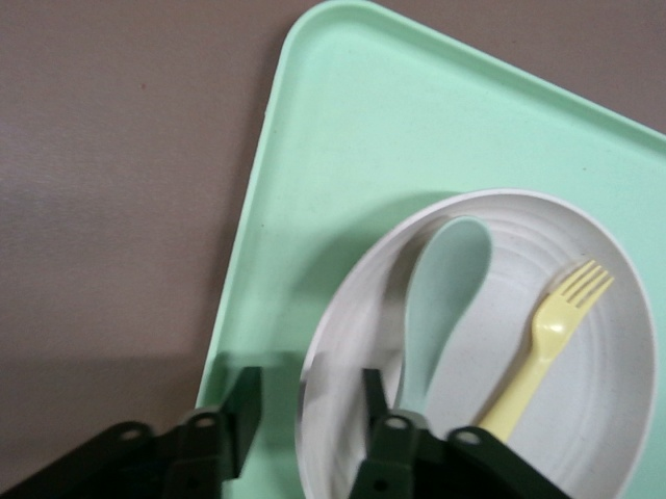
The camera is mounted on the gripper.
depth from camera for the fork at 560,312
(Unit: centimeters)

roughly 21.3 cm

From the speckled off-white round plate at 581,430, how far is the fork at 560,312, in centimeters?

roughly 7.0 cm

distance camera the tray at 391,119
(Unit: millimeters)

roughly 190 mm

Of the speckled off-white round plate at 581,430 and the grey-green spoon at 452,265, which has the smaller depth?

the grey-green spoon

